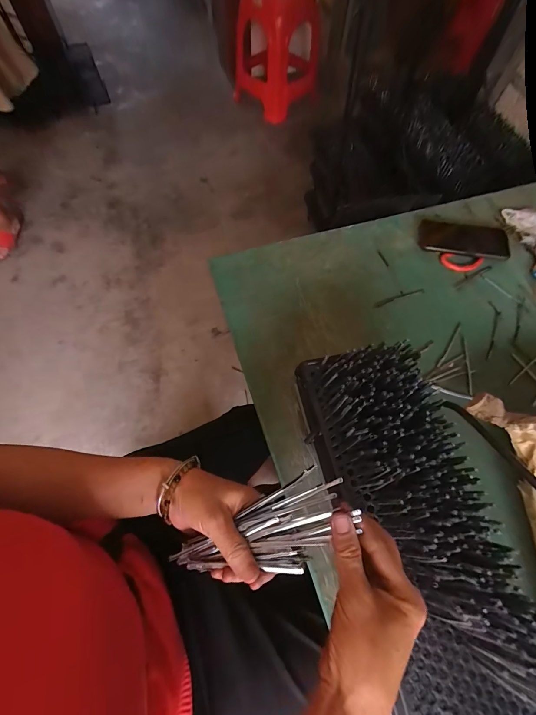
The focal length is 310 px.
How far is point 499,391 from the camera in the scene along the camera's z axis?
0.497 m

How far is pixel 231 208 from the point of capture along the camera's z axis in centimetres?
147.8

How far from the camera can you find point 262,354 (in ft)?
1.649

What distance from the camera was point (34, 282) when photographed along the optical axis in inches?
52.18

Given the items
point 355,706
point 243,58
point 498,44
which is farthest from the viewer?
point 243,58

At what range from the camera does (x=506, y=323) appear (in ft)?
1.805

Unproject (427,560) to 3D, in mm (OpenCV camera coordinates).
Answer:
(157, 200, 309)

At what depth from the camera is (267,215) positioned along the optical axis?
156.5 centimetres

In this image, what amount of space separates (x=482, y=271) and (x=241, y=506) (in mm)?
615

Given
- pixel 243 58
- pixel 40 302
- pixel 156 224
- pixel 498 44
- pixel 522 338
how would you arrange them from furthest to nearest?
pixel 243 58, pixel 156 224, pixel 40 302, pixel 498 44, pixel 522 338

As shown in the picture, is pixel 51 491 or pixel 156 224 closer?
pixel 51 491

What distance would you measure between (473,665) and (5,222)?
1883mm

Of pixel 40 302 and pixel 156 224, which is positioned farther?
pixel 156 224

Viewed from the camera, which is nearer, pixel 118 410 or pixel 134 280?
pixel 118 410

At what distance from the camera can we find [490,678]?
28.2cm

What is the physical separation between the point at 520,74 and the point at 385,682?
5.023 ft

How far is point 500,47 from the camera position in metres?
0.944

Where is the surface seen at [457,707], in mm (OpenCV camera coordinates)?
(166, 306, 274)

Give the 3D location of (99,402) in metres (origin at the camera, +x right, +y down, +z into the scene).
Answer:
(-0.609, 0.164, 1.134)

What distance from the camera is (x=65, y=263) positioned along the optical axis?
1371mm

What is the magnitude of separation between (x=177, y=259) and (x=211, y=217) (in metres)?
0.373

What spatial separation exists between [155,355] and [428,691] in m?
1.120

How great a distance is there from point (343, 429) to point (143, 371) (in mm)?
948
